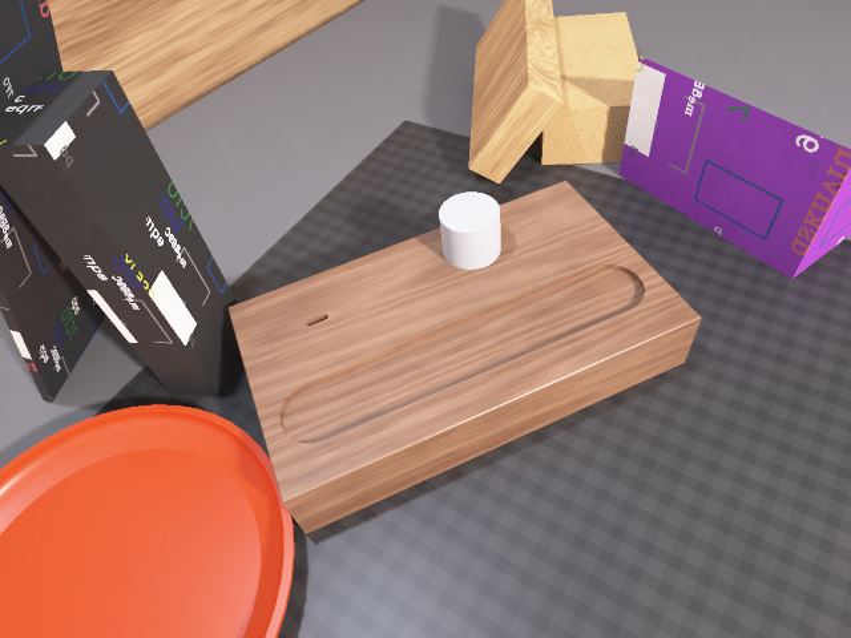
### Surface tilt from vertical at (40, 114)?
90 deg

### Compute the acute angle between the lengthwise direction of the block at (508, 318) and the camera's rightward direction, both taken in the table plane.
23 deg

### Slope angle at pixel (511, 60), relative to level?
56 deg

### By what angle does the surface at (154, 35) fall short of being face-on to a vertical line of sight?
90 deg

